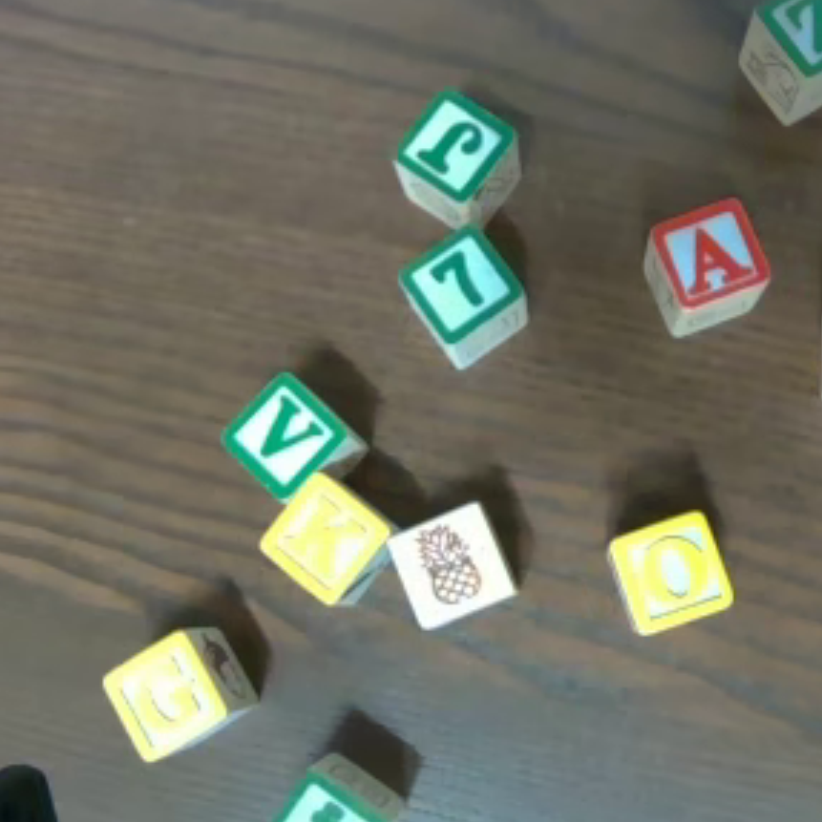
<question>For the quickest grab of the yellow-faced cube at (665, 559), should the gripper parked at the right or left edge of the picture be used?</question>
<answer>right</answer>
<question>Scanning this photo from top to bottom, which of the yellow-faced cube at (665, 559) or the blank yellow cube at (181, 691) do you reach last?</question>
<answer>the blank yellow cube</answer>
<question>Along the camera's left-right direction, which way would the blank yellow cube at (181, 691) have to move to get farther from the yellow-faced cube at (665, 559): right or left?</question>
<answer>left</answer>
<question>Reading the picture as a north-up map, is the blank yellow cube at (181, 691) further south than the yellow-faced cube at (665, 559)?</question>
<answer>yes</answer>
